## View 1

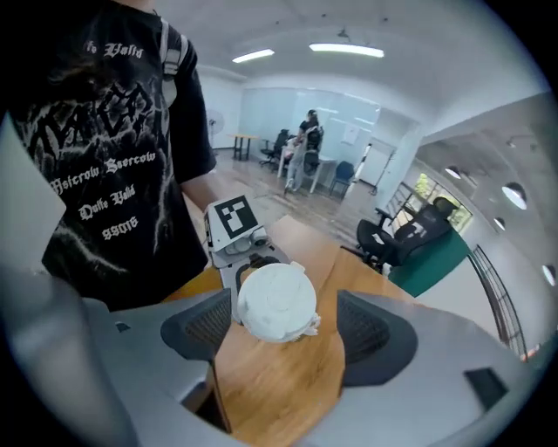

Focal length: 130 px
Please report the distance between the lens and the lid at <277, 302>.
0.12 m
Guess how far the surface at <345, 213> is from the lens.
2.53 m
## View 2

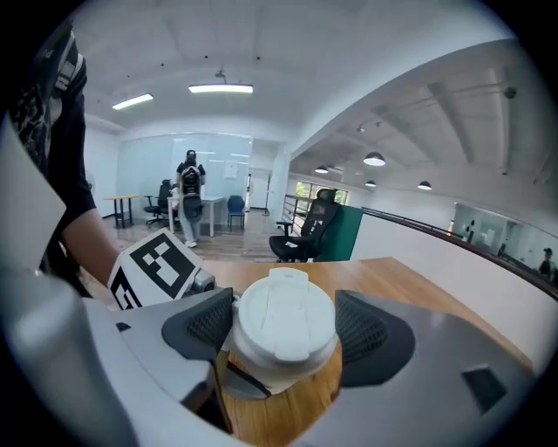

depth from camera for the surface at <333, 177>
5.21 m
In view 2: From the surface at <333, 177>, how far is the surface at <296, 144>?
2.81 m
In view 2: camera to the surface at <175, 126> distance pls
2.54 m
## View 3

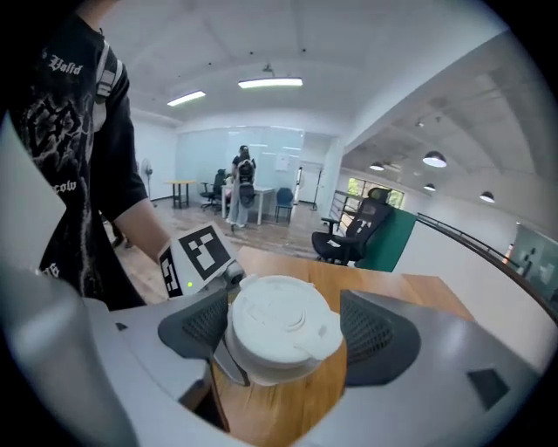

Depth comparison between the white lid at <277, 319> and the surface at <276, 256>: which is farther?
the surface at <276, 256>
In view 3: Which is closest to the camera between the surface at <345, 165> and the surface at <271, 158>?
the surface at <271, 158>
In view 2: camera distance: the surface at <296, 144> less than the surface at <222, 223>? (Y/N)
Y
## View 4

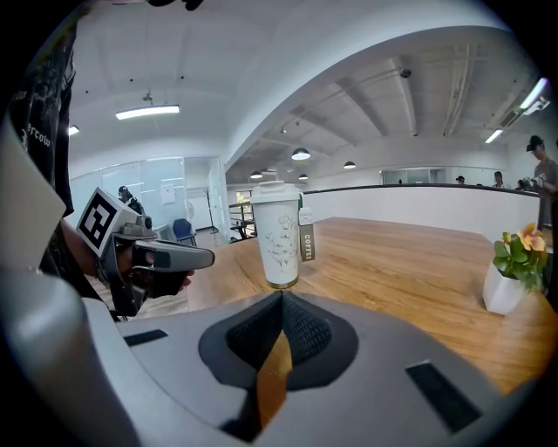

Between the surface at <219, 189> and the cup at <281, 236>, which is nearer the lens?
the cup at <281, 236>
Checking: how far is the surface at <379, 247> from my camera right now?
0.39 m
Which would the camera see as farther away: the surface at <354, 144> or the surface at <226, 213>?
the surface at <354, 144>
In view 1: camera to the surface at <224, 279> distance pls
0.18 m
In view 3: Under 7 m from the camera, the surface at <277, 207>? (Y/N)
Y
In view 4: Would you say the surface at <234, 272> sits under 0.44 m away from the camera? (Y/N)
Y
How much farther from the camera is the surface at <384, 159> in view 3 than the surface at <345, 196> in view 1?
0.61 m
